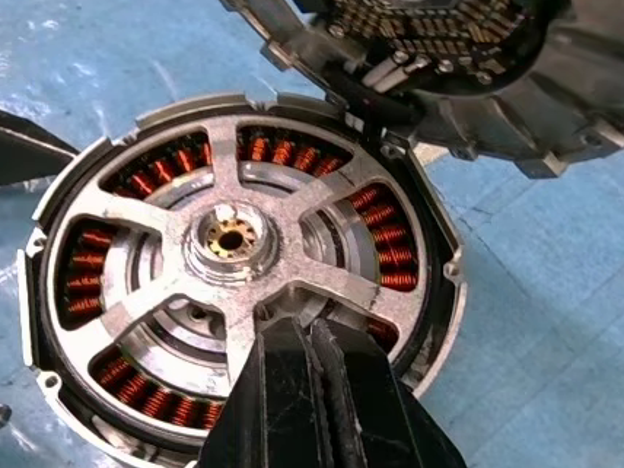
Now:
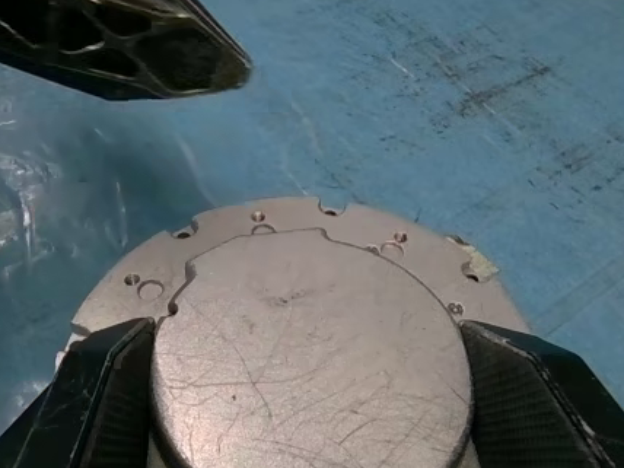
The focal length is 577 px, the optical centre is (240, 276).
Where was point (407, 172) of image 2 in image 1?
hidden
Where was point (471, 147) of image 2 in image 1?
hidden
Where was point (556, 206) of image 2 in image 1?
hidden
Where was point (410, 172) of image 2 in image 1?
hidden
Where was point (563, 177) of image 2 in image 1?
hidden
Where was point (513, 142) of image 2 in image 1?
hidden
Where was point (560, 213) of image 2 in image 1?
hidden
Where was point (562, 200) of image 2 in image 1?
hidden
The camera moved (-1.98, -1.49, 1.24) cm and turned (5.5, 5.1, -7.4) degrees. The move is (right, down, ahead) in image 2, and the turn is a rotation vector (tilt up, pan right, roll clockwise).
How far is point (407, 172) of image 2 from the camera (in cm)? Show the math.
Same point in image 1: hidden, so can't triangulate
Depth ≈ 19.5 cm
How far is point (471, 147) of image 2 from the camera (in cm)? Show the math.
Same point in image 1: hidden, so can't triangulate
Depth ≈ 20.4 cm
